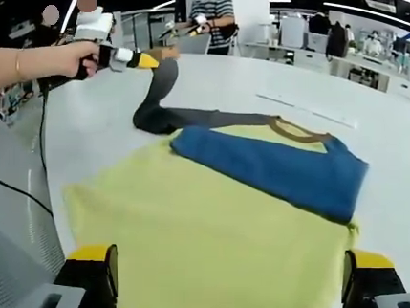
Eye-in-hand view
- Please estimate how far the striped shirt seen at (x=211, y=13) lies from the cardboard box seen at (x=160, y=54). Answer in centimetres.
- 61.8 cm
- closer one? pixel (x=364, y=174) / the cardboard box seen at (x=160, y=54)
- pixel (x=364, y=174)
- Let me know the depth of the striped shirt seen at (x=211, y=13). Answer in centimetres.
- 140.6 cm
- How far do you reckon pixel (x=134, y=60) is from the garment seen at (x=200, y=242), in centimetres?
- 32.8 cm
- Find the depth of the garment seen at (x=200, y=242). Answer in centimetres.
- 20.4 cm
